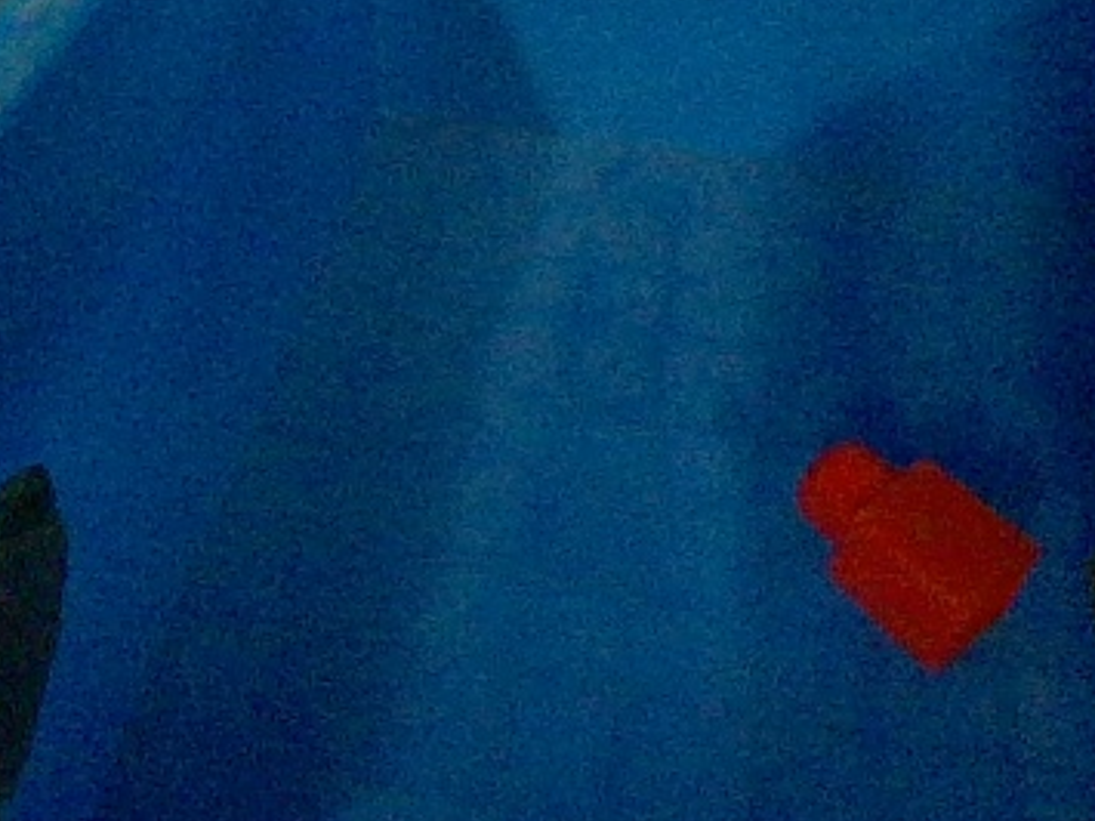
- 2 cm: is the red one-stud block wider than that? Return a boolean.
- true
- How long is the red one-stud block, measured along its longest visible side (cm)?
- 5.9 cm
